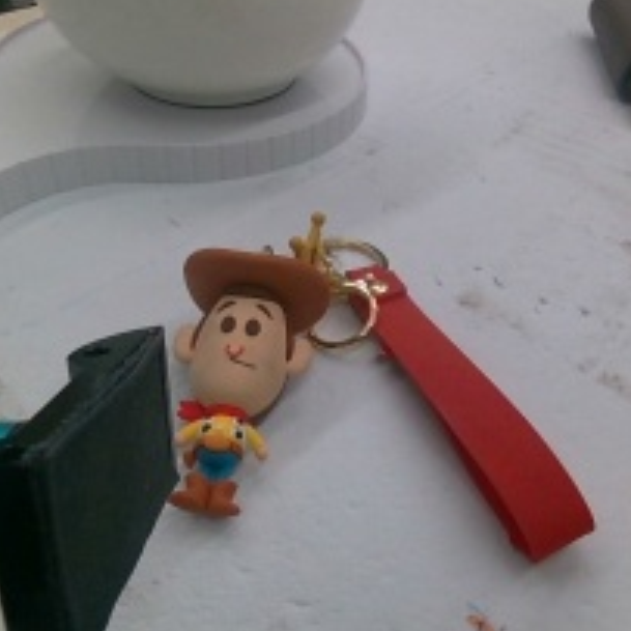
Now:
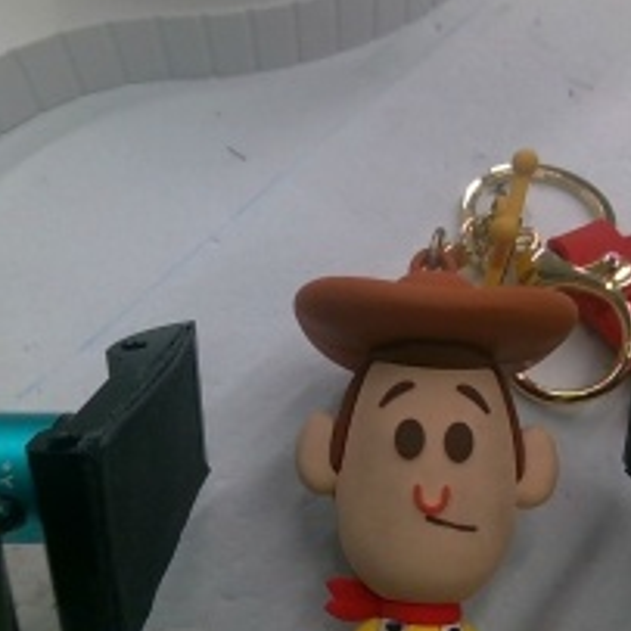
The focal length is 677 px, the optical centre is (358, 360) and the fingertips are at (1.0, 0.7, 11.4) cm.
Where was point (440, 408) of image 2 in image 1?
[246, 312]
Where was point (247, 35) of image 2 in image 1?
[190, 161]
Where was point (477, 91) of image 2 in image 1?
[327, 202]
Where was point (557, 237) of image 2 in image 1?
[350, 270]
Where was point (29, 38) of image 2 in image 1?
[59, 149]
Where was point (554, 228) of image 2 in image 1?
[349, 265]
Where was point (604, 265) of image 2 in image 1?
[366, 280]
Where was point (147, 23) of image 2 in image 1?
[131, 148]
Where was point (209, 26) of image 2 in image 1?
[168, 153]
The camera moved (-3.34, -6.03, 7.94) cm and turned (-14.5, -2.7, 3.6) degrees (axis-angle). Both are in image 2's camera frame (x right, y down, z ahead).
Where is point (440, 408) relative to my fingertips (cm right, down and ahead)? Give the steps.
Same point in image 1: (246, 312)
Lens distortion: small
With the camera's turn undone = (246, 312) rotated by (14.5, 2.7, -3.6) degrees = (265, 140)
Shift in y = 140 − 408 = -268 px
Pixels from centre = 140 − 360 = -220 px
Depth = (focal length × move down − pixels from centre × move ahead) ÷ shift = (677 × (-6.03) − (-220) × 7.94) ÷ (-268) = (-4082.31 − (-1746.8)) ÷ (-268) = -2335.51 ÷ (-268) = 8.7 cm
Right of the camera = (x − centre x) × depth ÷ focal length = (440 − 358) × 8.7 ÷ 677 = 1.1 cm
Down from the camera = (y − centre y) × depth ÷ focal length = (408 − 360) × 8.7 ÷ 677 = 0.6 cm
Offset = (right, down, depth) − fingertips = (1.1, 0.6, 8.7) − (1.0, 0.7, 11.4) = (0.1, -0.1, -2.7) cm
Would closing now pinch that exact spot? yes
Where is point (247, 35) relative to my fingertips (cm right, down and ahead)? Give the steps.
Same point in image 1: (190, 161)
Lens distortion: small
With the camera's turn undone = (190, 161) rotated by (14.5, 2.7, -3.6) degrees = (187, -29)
Shift in y = -29 − 35 = -64 px
Pixels from centre = -29 − 360 = -389 px
Depth = (focal length × move down − pixels from centre × move ahead) ÷ shift = (677 × (-6.03) − (-389) × 7.94) ÷ (-64) = (-4082.31 − (-3088.66)) ÷ (-64) = -993.65 ÷ (-64) = 15.5 cm
Right of the camera = (x − centre x) × depth ÷ focal length = (247 − 358) × 15.5 ÷ 677 = -2.5 cm
Down from the camera = (y − centre y) × depth ÷ focal length = (35 − 360) × 15.5 ÷ 677 = -7.4 cm
Offset = (right, down, depth) − fingertips = (-2.5, -7.4, 15.5) − (1.0, 0.7, 11.4) = (-3.5, -8.1, 4.1) cm
Would closing now pinch that exact spot? no
